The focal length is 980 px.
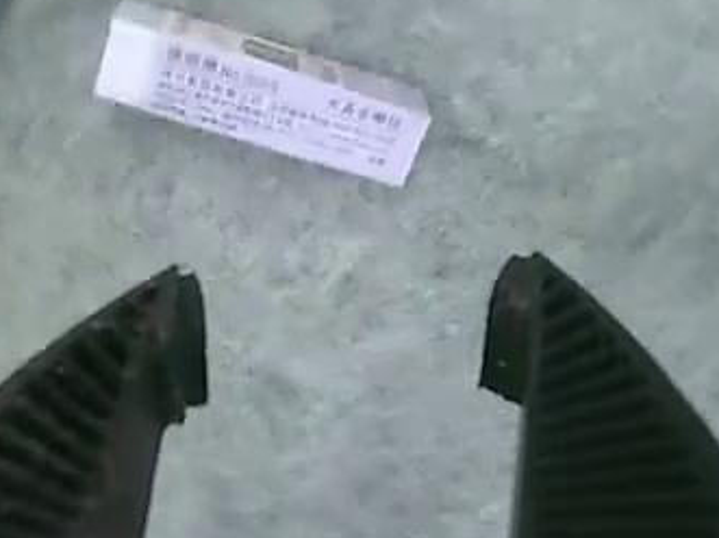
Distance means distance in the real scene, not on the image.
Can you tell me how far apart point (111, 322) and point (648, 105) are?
12.2cm

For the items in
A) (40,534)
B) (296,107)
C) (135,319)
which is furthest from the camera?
(296,107)

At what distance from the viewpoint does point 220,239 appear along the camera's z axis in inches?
7.79

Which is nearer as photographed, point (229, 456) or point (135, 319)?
point (135, 319)

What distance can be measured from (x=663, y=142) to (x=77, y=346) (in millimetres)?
131

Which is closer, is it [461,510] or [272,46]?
[272,46]

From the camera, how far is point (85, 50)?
0.18m

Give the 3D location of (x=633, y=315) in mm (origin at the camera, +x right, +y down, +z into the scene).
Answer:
(57, 9, 216)

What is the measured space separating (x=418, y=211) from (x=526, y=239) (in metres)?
0.02

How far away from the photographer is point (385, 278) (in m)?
0.21

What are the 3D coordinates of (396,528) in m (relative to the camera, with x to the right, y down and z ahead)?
(0.008, 0.058, 0.233)

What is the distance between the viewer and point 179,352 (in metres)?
0.12

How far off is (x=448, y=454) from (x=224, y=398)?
51 millimetres

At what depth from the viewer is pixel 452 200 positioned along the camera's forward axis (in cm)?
20.0

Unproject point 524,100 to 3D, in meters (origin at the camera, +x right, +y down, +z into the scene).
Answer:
(0.032, -0.033, 0.193)

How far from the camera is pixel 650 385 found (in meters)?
0.11

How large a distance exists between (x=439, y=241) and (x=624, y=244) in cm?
3.8

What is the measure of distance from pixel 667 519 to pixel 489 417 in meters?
0.13

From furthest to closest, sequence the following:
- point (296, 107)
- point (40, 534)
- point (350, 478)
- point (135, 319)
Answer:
point (350, 478), point (296, 107), point (135, 319), point (40, 534)

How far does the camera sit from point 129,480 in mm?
105

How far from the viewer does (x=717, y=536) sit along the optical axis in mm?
89

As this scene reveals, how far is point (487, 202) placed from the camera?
201 mm
